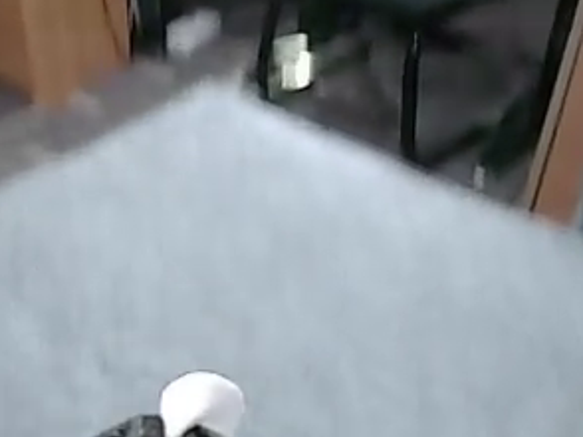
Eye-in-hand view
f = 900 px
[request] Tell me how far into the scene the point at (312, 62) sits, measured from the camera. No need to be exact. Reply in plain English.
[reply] About 2.2 meters.
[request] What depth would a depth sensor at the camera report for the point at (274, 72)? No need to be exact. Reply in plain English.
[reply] It's roughly 2.2 meters from the lens.
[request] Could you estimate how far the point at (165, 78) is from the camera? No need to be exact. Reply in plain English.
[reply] Looks like 2.2 meters.
